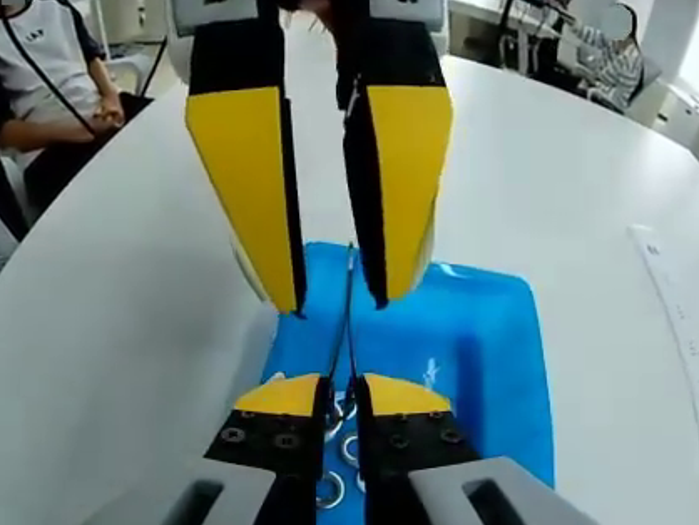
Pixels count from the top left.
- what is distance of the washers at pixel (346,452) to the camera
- From where the picture was taken, the washers at pixel (346,452) is about 0.153 m away.
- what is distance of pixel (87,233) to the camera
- From where the picture was taken, pixel (87,233) is about 0.214 m away.
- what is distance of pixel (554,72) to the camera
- From where the picture was taken, pixel (554,72) is about 1.816 m away.
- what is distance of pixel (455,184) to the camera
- From where the picture was taken, pixel (455,184) is about 0.308 m away.
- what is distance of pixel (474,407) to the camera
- From where the picture was taken, pixel (474,407) is about 0.175 m away.
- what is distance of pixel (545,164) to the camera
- From where the picture was taken, pixel (545,164) is about 0.364 m away.
